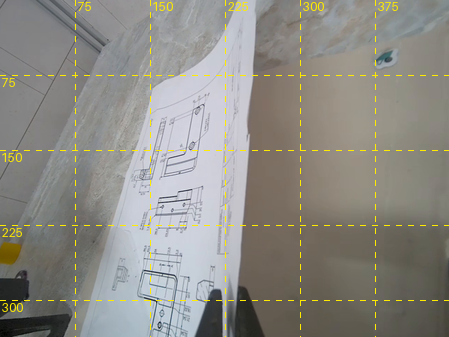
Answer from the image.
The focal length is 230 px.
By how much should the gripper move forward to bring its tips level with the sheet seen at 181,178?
Around 0.110m forward.

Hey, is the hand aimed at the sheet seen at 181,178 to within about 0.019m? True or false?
False

